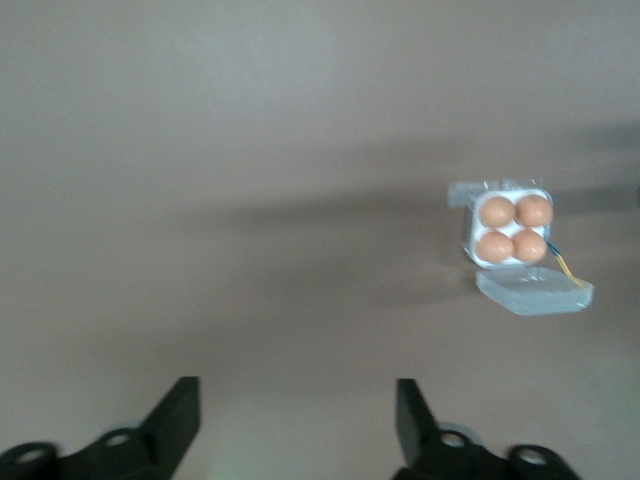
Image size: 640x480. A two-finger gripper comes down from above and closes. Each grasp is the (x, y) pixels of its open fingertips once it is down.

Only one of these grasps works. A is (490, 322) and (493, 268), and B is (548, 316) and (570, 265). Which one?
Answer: B

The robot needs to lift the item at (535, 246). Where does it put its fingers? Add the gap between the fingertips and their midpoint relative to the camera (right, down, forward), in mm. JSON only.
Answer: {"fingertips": [[540, 318], [549, 264]], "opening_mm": 69, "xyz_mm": [264, 57, 458]}

